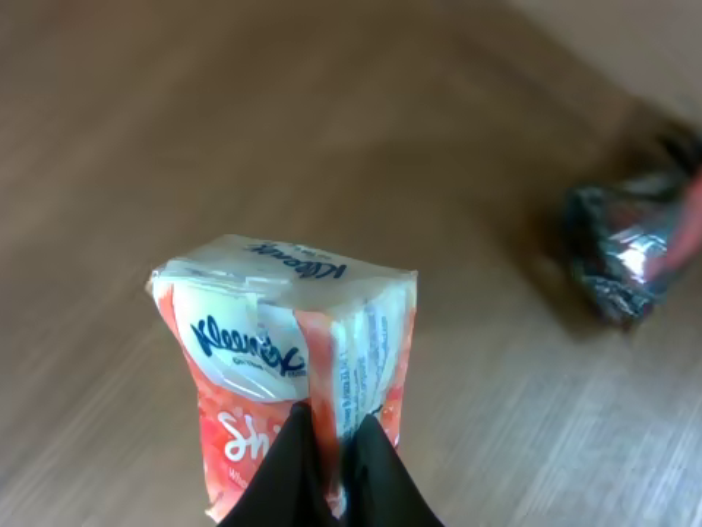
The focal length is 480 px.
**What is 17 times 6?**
17 times 6 is 102.

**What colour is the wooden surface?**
brown

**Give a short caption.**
Gripper at a Kleenex pack

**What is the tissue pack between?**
the dark gripper fingers

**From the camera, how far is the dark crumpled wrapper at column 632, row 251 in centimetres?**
22.5

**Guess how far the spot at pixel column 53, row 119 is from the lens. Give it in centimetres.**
20.1

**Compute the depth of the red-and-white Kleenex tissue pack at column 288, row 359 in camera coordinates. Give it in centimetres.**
8.4

